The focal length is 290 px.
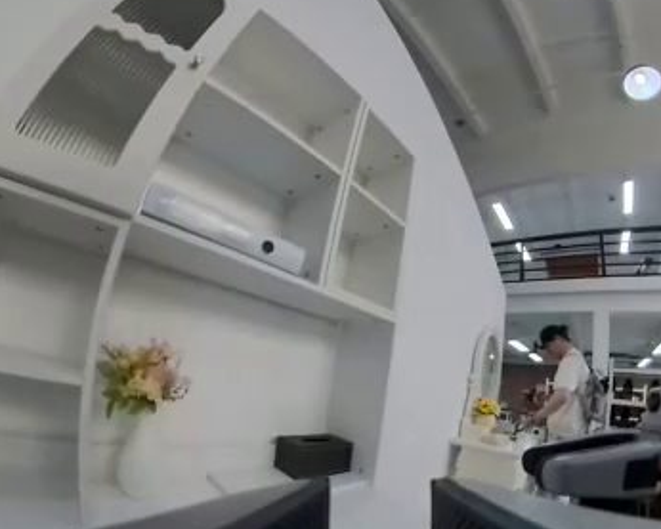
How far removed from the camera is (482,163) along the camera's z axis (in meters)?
5.094

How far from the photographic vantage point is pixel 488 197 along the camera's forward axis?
16.958ft

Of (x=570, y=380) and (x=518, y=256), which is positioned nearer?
(x=570, y=380)

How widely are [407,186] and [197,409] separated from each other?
95.3 centimetres

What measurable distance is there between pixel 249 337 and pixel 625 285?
4.855 m

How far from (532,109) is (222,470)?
6.341 meters

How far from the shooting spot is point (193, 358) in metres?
0.686

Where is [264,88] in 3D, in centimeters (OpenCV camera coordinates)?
(-22.1, -56.3, 91.0)

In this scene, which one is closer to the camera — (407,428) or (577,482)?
(577,482)

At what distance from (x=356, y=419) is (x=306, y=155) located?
76.3 cm

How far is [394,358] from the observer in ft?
2.677

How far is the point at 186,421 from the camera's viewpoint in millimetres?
627

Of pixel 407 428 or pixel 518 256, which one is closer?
pixel 407 428

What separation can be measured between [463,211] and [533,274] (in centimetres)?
344.7

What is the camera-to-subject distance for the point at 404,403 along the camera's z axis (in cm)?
114.5

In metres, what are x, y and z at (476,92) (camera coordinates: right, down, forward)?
(2.406, -3.201, 4.583)

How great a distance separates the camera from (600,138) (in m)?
3.668

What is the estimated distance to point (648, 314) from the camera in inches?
99.15

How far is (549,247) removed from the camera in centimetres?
416.5

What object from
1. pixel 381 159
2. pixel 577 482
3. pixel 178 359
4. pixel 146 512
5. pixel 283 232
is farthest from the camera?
pixel 381 159

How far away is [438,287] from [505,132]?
5106 mm

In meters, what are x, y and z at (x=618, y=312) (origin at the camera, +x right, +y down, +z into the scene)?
(3.997, 0.444, 2.815)

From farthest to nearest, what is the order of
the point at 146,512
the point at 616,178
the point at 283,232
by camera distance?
the point at 616,178
the point at 283,232
the point at 146,512
